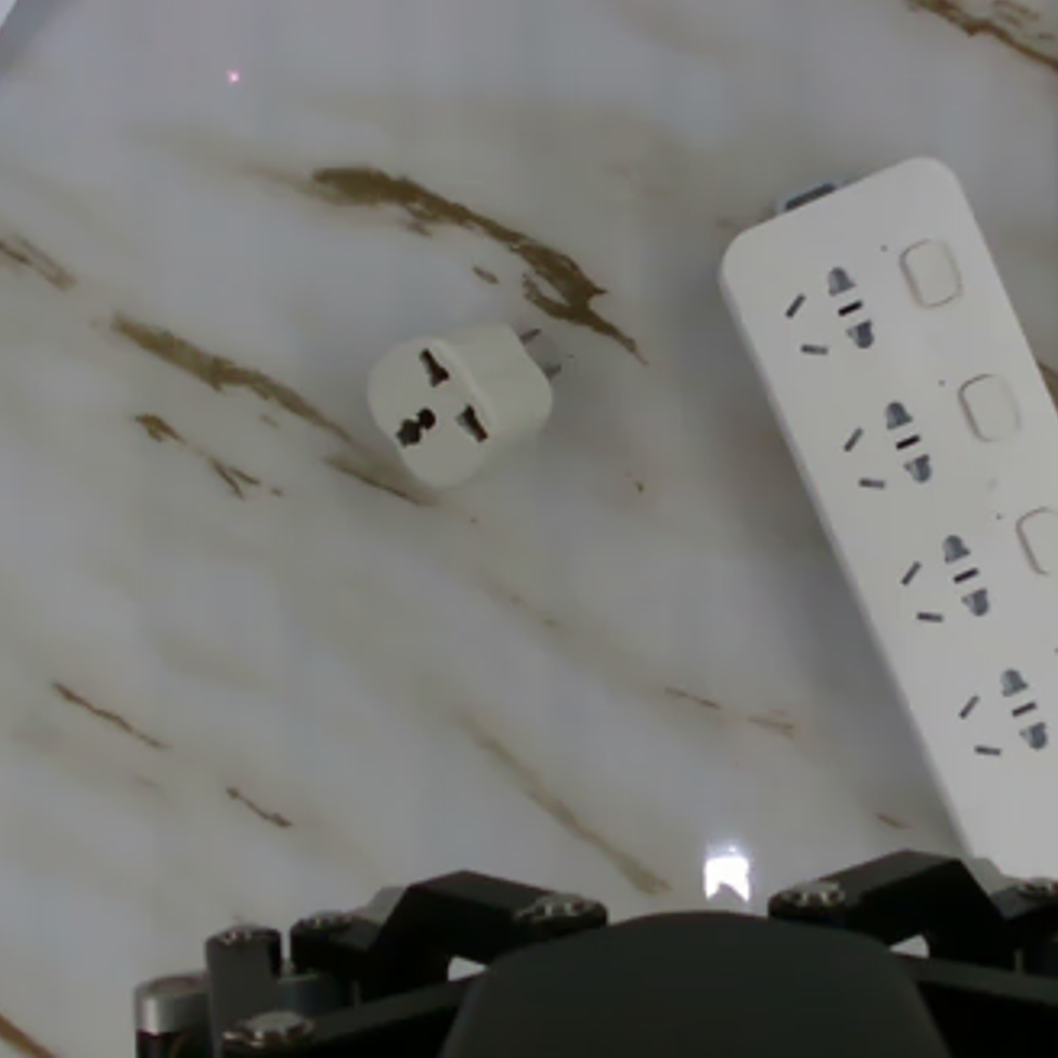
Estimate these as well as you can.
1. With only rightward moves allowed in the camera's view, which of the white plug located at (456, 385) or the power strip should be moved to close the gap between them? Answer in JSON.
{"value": "the white plug"}
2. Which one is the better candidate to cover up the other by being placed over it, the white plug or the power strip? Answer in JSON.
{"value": "the power strip"}
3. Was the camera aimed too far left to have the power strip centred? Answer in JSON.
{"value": "yes"}
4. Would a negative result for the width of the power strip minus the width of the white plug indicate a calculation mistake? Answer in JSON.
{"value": "yes"}
